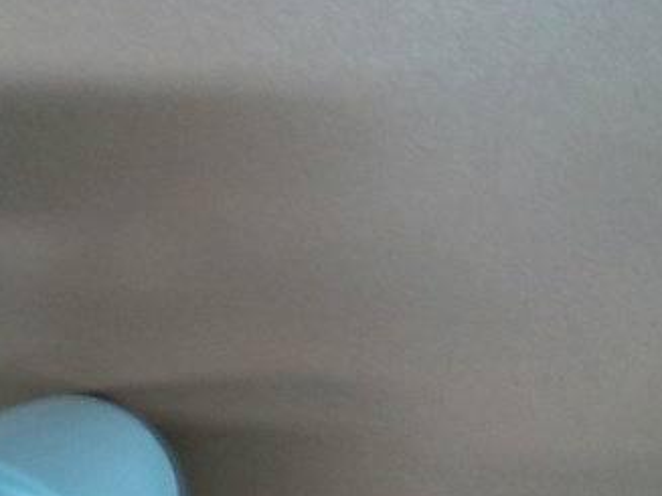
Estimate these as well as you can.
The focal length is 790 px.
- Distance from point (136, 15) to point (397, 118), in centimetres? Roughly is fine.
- Somewhere around 7 centimetres.
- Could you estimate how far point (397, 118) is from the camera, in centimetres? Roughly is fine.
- Looks like 19 centimetres.
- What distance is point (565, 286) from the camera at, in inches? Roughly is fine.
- The depth is 8 inches.
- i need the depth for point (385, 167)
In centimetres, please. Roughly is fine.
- That's 19 centimetres.
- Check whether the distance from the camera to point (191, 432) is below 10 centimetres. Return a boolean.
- false
